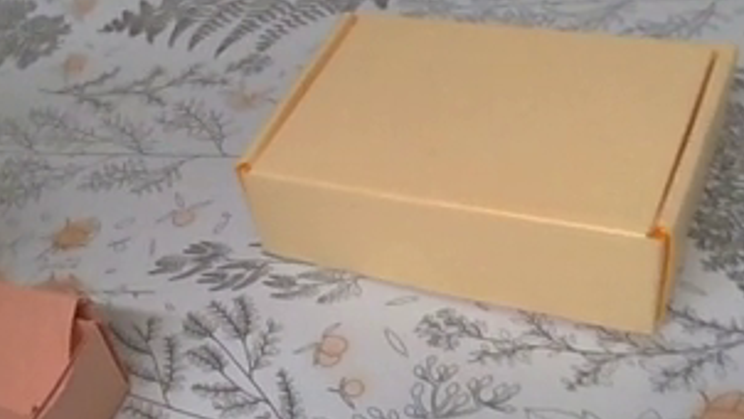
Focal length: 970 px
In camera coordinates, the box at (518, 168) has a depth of 32 centimetres.
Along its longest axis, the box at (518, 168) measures 15 centimetres.
